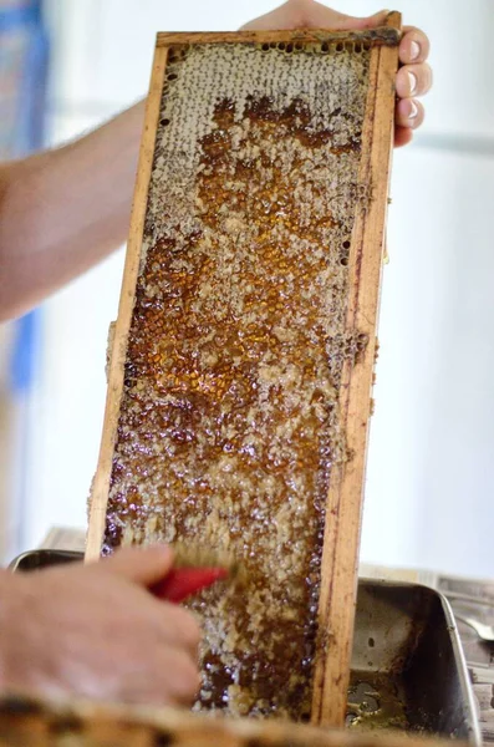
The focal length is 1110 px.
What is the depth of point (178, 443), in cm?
68.2
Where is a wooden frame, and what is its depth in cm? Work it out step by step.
Location: (355, 377)
Edges: (285, 34), (315, 721)
Span in the image = sqrt((315 - 285)**2 + (721 - 34)**2) = 688 px
Actual span ~ 41.3 cm
Depth = focal length * actual span / span in the image = 1110 * 41.3 / 688 = 66.6 cm
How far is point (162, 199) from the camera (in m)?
0.721
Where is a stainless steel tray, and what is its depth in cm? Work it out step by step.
Location: (387, 659)
Edges: (25, 554), (469, 685)
Span in the image = sqrt((469 - 25)**2 + (685 - 554)**2) = 463 px
Actual span ~ 30.4 cm
Depth = focal length * actual span / span in the image = 1110 * 30.4 / 463 = 72.9 cm
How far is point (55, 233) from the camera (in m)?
0.921
